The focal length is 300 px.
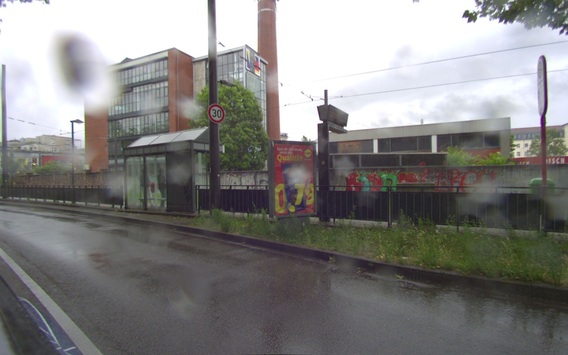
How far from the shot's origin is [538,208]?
5815 mm

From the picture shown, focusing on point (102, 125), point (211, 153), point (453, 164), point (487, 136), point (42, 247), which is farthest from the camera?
point (102, 125)

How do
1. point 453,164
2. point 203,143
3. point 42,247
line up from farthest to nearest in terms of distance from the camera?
point 453,164 > point 203,143 > point 42,247

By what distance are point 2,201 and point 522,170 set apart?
33.4 metres

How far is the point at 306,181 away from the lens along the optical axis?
7.55 metres

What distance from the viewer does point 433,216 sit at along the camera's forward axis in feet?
22.0

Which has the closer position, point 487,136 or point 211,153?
point 211,153

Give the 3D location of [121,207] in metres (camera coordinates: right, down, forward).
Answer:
(-6.93, 1.33, 12.94)

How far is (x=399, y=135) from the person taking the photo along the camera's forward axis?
22.1 metres

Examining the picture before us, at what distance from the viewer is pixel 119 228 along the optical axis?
31.2 ft

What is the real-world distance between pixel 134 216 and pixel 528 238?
11.6 meters

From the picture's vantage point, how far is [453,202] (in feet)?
21.5

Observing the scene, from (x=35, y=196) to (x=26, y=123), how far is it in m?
8.32

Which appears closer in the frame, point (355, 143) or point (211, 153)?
point (211, 153)

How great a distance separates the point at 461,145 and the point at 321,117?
16924 millimetres

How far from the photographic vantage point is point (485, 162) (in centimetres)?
1607

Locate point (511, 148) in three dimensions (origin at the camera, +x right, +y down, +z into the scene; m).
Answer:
(15.16, -1.78, 19.31)

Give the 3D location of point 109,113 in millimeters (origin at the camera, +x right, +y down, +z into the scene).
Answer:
(-25288, -9107, 43804)

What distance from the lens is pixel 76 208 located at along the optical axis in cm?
1513

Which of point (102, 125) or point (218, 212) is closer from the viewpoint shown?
point (218, 212)

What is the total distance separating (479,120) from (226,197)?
19.0 m

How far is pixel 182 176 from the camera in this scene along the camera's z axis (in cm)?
1077

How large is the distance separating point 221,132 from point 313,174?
25.4 m
